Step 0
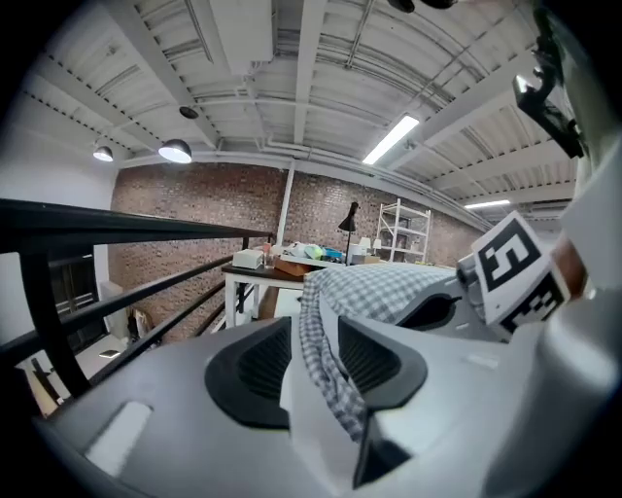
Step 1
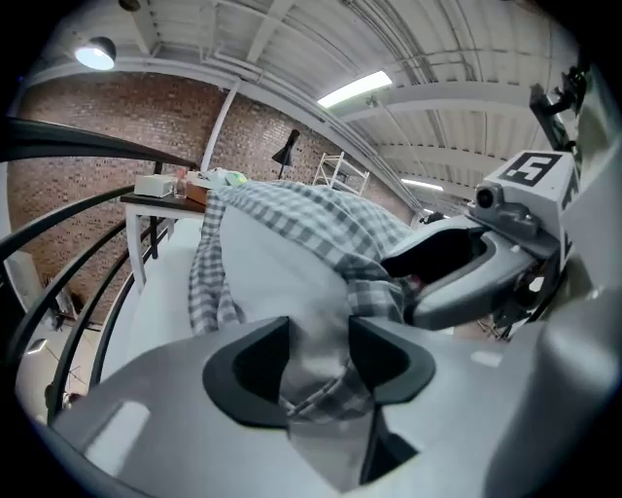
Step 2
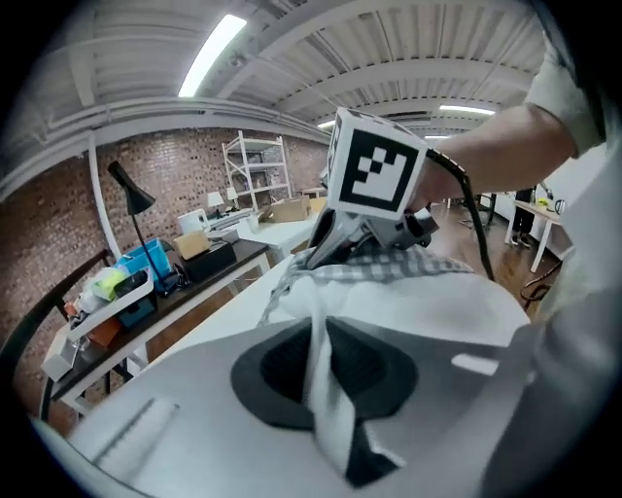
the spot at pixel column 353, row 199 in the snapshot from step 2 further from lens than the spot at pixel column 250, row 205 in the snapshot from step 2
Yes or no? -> No
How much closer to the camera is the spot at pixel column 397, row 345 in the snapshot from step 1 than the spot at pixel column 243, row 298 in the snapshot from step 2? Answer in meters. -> 0.29
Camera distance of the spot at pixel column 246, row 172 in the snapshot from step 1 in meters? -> 2.38
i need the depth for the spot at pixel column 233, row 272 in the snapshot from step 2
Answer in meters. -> 0.56
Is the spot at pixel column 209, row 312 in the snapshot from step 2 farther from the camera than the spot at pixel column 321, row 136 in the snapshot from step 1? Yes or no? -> No
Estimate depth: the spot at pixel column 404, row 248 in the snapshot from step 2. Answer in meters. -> 0.18
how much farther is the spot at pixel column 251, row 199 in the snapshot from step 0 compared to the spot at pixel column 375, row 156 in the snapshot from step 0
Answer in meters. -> 0.90
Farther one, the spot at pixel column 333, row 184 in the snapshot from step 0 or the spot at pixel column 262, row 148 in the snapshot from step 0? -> spot at pixel column 333, row 184 in the snapshot from step 0
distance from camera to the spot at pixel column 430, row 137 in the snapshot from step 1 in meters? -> 2.06
